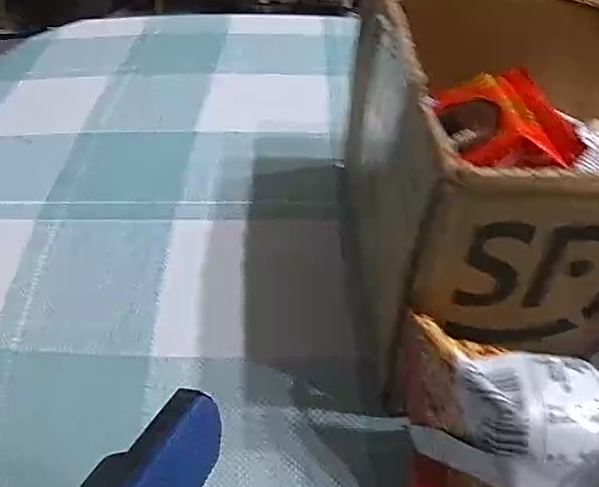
In terms of distance from the camera, by what margin does point (x=36, y=84) exceed point (x=99, y=219), in meters? Digits only. Answer: 0.104
what depth is point (x=273, y=187) at
Use meters. Digits only. Answer: 0.276
Point (x=92, y=14): how much farther than point (x=4, y=171), in meters? Digits only. Answer: 1.349
Camera distance of point (x=164, y=335), in meters? Digits only. Answer: 0.205
Can you tell how far point (x=55, y=143) is from the camera, in meters? Digits only. Answer: 0.304
Measure how far point (x=273, y=187) and point (x=99, y=219) are from each other. Use meters. Digits only. Answer: 0.087
Please give distance of point (x=92, y=14) from point (x=4, y=171). Use meters. Digits only. Answer: 1.606
